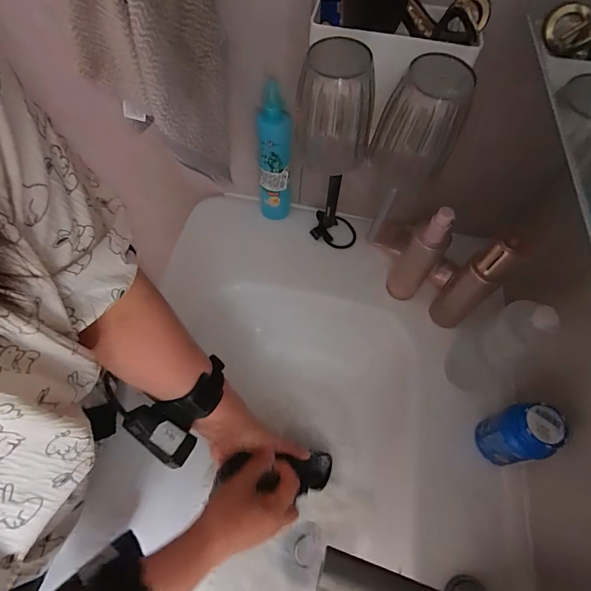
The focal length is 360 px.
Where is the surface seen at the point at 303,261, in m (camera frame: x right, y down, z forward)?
(0.012, -0.052, 0.527)

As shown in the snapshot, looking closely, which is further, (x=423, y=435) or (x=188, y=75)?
(x=423, y=435)

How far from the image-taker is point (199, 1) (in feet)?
1.03

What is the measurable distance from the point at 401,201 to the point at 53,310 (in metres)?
0.45

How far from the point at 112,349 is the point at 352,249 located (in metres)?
0.35

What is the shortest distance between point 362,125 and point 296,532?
0.50m

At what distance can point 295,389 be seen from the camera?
0.53 metres

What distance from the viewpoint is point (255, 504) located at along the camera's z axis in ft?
1.21

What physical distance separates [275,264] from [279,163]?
0.14 meters

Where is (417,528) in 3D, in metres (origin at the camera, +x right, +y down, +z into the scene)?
(0.148, 0.282, 0.456)

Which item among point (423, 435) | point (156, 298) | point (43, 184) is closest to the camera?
point (43, 184)

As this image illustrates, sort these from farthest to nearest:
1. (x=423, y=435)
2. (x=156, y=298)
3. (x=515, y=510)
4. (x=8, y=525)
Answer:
(x=423, y=435) → (x=515, y=510) → (x=156, y=298) → (x=8, y=525)

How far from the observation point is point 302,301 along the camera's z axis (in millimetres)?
509

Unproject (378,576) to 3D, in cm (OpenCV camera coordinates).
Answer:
(5.8, 19.7, 26.5)

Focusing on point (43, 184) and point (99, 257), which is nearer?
point (43, 184)

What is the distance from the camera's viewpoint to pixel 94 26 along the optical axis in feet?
1.04

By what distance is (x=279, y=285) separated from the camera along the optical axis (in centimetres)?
51.3

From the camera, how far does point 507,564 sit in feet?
1.31

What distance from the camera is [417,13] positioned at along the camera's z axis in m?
0.30

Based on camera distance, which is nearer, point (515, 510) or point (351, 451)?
point (515, 510)

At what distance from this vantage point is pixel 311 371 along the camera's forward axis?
51.8 centimetres

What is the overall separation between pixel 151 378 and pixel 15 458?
12.7 centimetres

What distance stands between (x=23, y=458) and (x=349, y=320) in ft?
1.24
